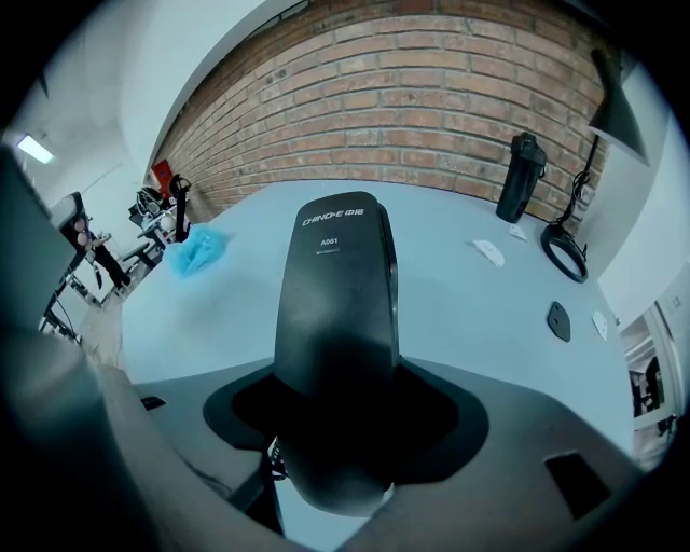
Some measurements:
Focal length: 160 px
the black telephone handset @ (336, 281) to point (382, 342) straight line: 1.5 inches
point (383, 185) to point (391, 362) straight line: 21.2 inches
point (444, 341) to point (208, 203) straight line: 73.1 inches
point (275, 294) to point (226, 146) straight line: 40.6 inches
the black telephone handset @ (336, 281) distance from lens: 3.4 inches
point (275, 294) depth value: 8.9 inches
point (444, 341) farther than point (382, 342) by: 3.1 inches
